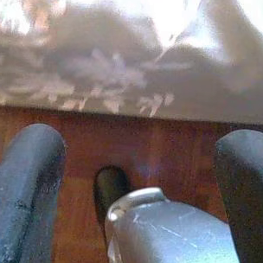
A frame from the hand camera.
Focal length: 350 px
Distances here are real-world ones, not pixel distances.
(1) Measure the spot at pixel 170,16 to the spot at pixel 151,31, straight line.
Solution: 1.9 cm.
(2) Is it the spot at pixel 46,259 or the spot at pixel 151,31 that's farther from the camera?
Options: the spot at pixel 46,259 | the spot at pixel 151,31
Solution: the spot at pixel 151,31
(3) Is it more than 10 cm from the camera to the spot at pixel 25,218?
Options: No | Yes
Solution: No
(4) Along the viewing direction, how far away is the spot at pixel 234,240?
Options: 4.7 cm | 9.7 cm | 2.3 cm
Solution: 9.7 cm
